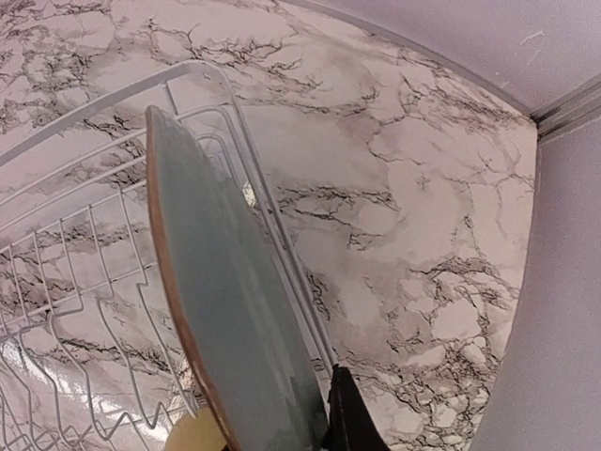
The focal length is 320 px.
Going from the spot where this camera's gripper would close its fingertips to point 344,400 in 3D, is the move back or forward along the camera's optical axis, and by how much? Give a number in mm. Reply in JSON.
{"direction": "back", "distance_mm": 20}

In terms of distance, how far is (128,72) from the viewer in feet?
0.861

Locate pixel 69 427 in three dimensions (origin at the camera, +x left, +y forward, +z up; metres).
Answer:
(0.206, 0.206, -0.188)

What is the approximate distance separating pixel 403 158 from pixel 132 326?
275 mm

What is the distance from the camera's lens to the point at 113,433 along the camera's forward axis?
0.212m

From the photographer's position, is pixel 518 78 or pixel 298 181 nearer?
pixel 298 181

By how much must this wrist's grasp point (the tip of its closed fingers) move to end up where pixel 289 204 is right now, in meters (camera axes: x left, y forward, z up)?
(0.004, 0.168, 0.067)

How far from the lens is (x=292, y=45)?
0.939ft

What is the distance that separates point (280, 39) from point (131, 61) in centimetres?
14.9

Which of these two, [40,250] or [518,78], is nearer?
[40,250]

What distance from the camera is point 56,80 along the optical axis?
253 millimetres

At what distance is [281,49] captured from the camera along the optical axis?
28.4 centimetres

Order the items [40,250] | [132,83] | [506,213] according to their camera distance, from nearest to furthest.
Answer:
[40,250], [132,83], [506,213]

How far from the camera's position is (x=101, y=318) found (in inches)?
9.00

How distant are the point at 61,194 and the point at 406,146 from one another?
0.319 metres

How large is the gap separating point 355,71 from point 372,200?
0.426ft

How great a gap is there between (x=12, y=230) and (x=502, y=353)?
49.8 cm

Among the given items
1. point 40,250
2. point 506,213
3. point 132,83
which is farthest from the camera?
point 506,213

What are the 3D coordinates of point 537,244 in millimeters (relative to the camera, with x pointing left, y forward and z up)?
(-273, 289, -24)

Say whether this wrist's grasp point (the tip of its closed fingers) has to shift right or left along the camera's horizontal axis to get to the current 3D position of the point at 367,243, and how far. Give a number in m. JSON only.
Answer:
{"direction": "right", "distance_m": 0.061}

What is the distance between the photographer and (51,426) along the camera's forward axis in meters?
0.203

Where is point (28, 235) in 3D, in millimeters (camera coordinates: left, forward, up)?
(242, 228, -11)

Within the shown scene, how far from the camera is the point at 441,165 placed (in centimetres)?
28.5

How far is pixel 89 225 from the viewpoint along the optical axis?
0.239 meters

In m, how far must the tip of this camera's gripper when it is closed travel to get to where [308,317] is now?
0.155

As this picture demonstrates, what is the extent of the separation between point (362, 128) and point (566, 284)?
0.884 feet

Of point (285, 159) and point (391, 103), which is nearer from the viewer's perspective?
point (285, 159)
